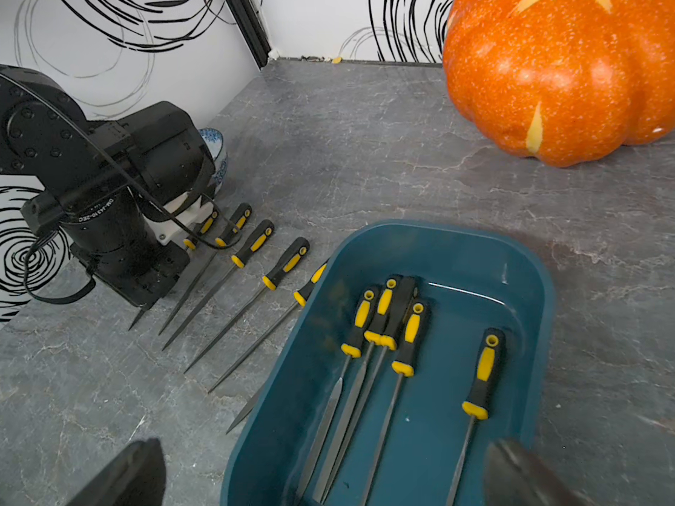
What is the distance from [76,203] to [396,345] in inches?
10.40

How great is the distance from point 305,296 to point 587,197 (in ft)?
0.893

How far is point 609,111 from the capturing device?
0.307m

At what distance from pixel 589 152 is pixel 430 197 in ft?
0.477

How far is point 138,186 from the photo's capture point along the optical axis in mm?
305

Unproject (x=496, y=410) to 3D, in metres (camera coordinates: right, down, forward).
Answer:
(0.110, 0.101, 0.293)

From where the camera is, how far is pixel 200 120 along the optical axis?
30.00 inches

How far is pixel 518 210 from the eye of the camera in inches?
15.22

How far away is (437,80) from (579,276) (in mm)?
327

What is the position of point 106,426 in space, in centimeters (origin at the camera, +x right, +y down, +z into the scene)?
(-22.8, 15.8, 40.3)

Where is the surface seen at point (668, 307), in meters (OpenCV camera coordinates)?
(0.234, 0.035, 0.299)

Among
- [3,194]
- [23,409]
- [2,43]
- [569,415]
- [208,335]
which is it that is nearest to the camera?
[569,415]

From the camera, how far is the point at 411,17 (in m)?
0.582

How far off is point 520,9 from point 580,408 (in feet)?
0.929

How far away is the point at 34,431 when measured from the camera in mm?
431

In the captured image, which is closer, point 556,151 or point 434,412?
point 434,412

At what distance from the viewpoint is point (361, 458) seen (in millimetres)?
306

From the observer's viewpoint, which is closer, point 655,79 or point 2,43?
point 655,79

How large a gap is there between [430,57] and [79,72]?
1.761 feet

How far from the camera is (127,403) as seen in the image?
0.410 m

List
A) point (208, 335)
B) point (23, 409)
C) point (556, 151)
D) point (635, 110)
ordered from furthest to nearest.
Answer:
1. point (23, 409)
2. point (208, 335)
3. point (556, 151)
4. point (635, 110)

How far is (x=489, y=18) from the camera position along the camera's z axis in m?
0.335

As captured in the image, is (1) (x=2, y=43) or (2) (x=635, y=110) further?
(1) (x=2, y=43)
